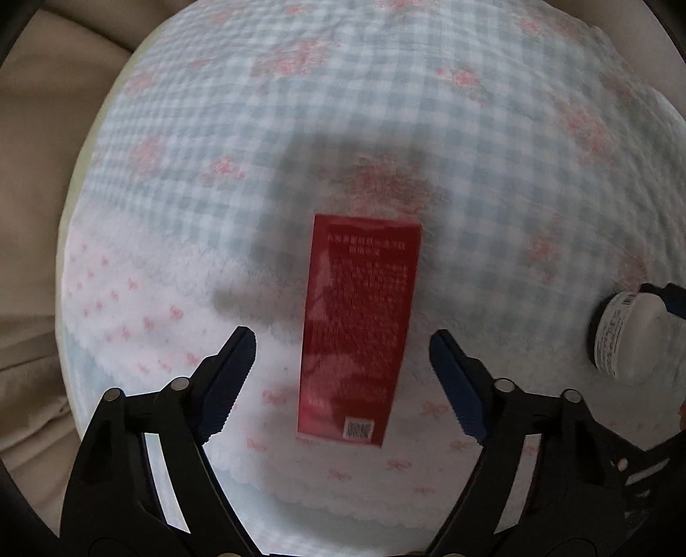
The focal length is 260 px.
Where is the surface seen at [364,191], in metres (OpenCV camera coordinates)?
(0.012, -0.040, 0.137)

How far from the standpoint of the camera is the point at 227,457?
151 mm

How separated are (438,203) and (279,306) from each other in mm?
103

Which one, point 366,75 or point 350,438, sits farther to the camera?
point 366,75

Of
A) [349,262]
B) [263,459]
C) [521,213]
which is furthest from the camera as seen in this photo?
[263,459]

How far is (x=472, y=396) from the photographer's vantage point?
6.9cm

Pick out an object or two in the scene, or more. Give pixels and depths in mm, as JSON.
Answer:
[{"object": "cloth", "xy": [428, 106], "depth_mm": 126}, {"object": "red box", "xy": [359, 330], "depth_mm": 103}]

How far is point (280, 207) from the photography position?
14.2 cm

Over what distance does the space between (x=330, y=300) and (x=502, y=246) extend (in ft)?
0.32

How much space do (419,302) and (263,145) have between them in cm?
12.7

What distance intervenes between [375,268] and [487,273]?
69mm

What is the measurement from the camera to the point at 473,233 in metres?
0.13

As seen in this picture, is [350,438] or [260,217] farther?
[260,217]

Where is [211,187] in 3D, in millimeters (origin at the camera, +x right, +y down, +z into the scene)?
(-84, -50, 148)

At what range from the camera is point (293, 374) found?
14.3cm

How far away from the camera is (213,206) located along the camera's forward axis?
14.8cm

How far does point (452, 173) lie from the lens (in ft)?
0.42

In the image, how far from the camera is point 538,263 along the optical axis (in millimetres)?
122
